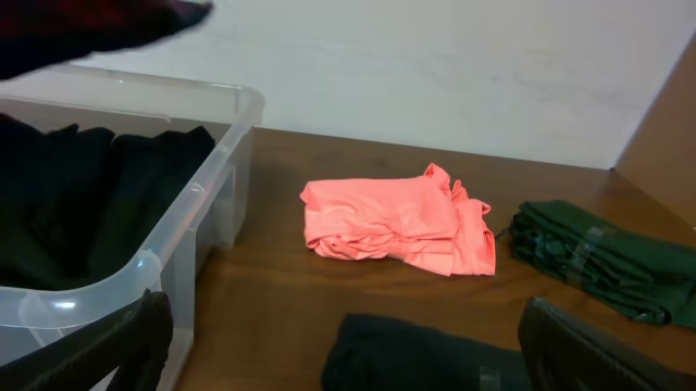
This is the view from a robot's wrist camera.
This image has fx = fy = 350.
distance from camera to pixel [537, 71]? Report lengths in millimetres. approx. 564 mm
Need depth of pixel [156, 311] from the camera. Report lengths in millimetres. approx. 88 mm
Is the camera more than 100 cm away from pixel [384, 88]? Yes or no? no
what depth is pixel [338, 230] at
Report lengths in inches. approx. 13.6 in
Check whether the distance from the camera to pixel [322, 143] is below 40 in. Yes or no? yes
